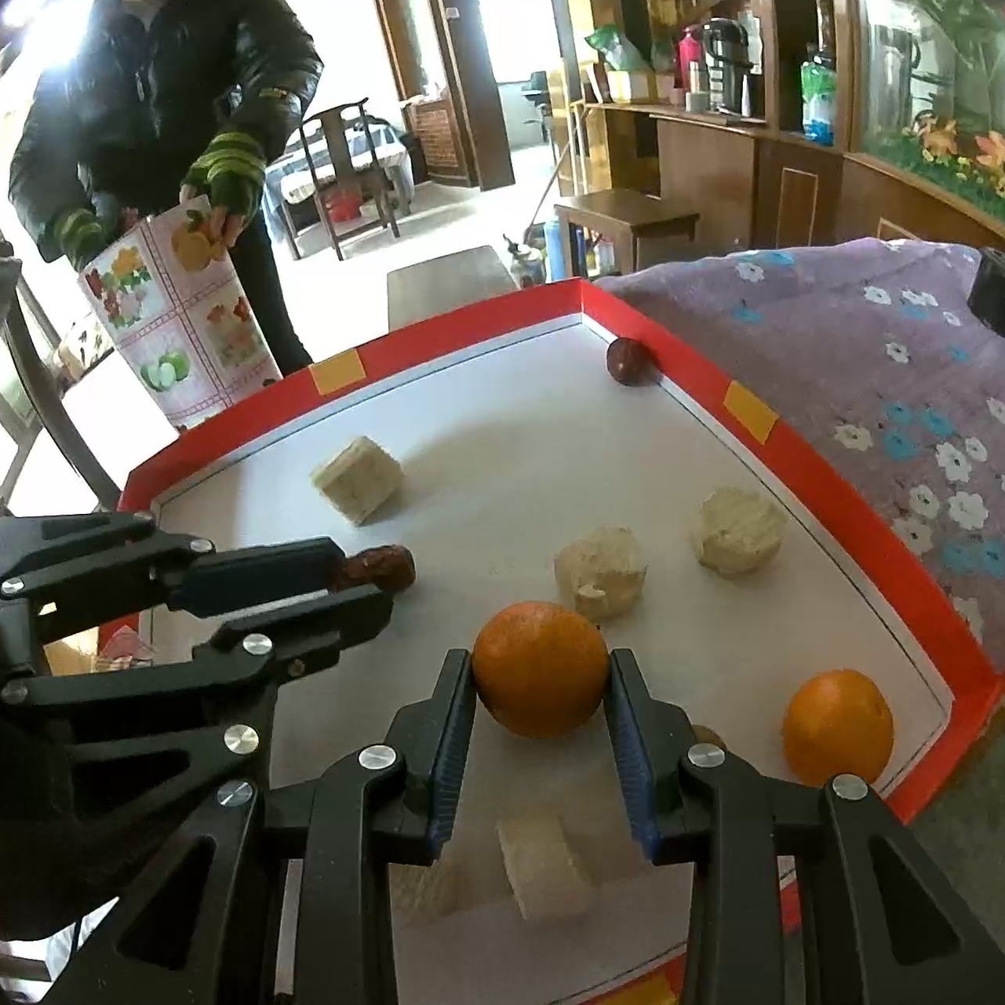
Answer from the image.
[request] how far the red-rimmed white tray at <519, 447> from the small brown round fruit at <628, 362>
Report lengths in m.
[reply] I get 0.063 meters.
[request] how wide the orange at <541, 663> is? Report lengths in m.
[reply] 0.031 meters wide.
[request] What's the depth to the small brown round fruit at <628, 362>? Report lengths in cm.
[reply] Looks like 19.8 centimeters.
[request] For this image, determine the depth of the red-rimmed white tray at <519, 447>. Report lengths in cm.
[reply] Its depth is about 19.0 centimeters.
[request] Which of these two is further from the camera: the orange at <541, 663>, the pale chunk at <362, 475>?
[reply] It's the pale chunk.
